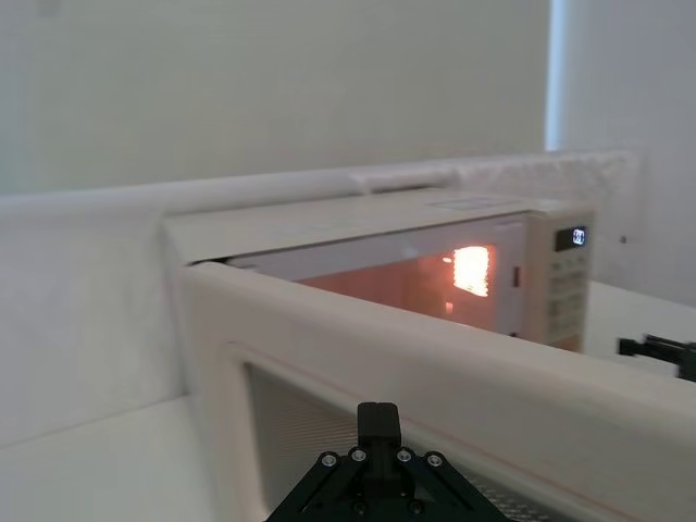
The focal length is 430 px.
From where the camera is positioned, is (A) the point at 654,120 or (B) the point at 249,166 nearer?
(B) the point at 249,166

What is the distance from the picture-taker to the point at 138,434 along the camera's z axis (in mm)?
523

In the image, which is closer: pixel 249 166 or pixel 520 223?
pixel 520 223

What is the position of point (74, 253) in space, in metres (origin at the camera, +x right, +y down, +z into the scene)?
(-0.325, -0.009, 0.501)

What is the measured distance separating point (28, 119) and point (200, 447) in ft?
1.532

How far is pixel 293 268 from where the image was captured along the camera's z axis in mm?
324

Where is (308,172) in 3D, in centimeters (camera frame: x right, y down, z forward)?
(-6.4, -13.1, 63.6)

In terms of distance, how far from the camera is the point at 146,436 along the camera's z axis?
1.698 feet

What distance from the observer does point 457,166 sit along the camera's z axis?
747mm

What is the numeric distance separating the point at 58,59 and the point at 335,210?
16.17 inches

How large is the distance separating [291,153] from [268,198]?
0.158 meters

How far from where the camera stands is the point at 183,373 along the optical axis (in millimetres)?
598

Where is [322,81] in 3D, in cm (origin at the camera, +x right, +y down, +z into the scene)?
(-5.0, -30.5, 72.6)

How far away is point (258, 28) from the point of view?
0.661m

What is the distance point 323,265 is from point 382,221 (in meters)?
0.102

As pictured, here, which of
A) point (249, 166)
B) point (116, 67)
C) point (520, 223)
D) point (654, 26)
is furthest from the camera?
point (654, 26)

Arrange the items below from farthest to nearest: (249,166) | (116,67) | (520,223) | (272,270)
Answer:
(249,166) > (116,67) > (520,223) > (272,270)

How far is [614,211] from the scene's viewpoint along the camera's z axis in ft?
3.170

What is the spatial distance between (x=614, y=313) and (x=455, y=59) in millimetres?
580

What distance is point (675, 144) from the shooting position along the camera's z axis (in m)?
0.907

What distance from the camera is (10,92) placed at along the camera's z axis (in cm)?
53.3

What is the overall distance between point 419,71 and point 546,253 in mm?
515

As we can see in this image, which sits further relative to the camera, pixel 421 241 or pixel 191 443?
pixel 191 443
